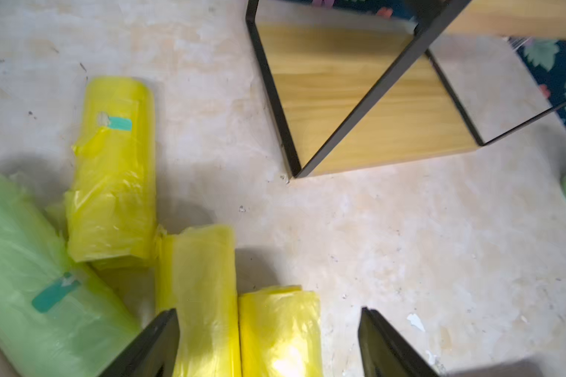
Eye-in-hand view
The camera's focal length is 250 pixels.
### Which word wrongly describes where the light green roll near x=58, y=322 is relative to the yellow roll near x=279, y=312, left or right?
right

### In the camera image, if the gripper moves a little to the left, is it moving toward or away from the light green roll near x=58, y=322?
toward

